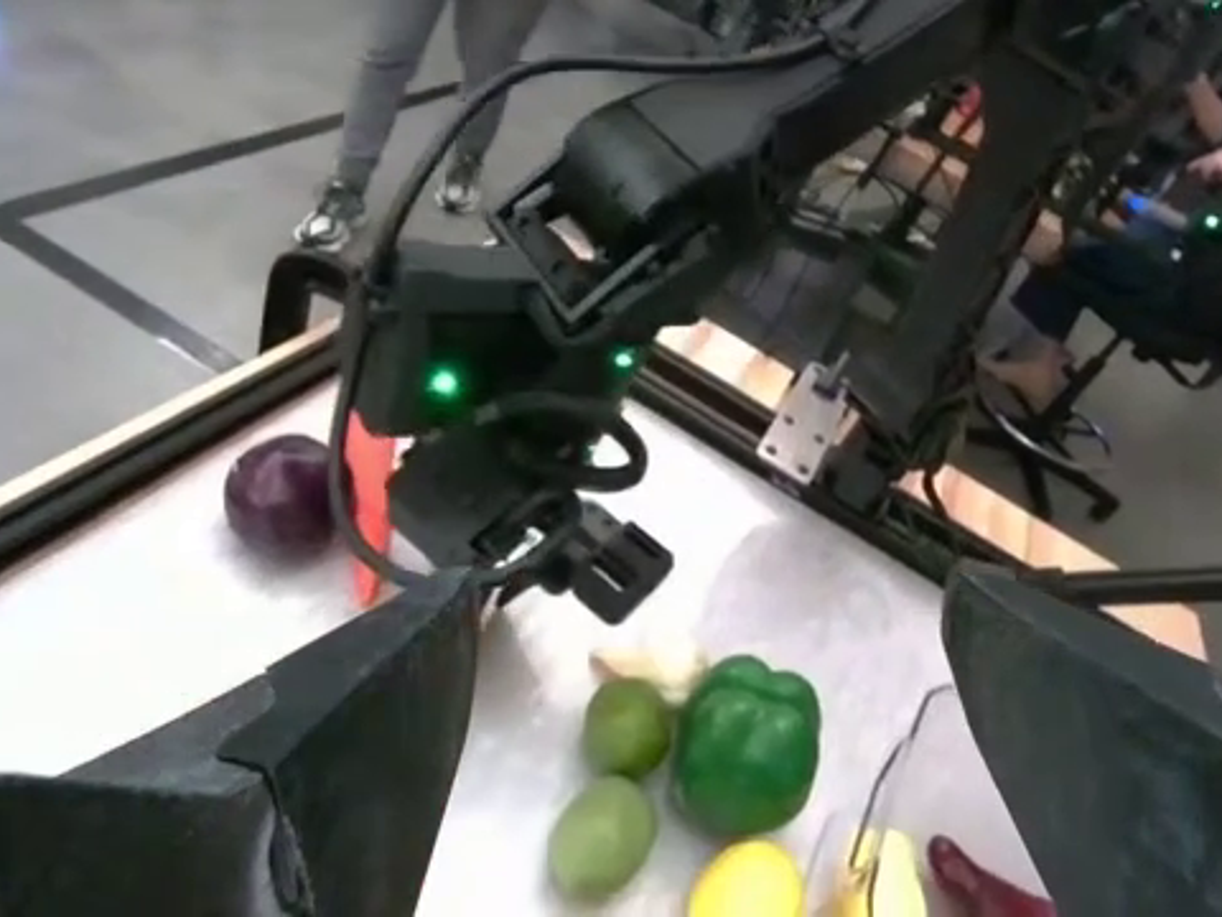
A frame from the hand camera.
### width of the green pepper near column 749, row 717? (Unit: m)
0.071 m, roughly.

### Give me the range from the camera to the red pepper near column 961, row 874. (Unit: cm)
43.2 cm.

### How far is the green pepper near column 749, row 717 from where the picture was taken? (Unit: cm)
Close to 40.4 cm.

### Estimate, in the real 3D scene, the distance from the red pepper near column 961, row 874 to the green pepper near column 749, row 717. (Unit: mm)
Close to 151 mm.

